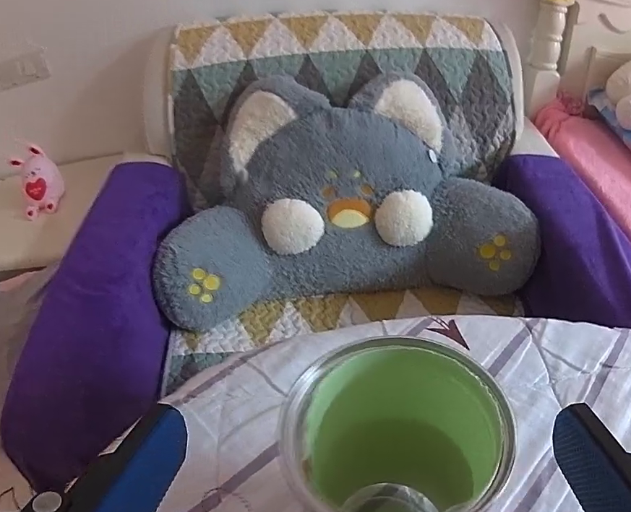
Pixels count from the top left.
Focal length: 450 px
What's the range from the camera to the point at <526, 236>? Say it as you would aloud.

six hundred fifty-five millimetres

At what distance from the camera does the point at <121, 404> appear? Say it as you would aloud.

five hundred ten millimetres

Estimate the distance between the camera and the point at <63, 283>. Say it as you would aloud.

five hundred sixty-nine millimetres

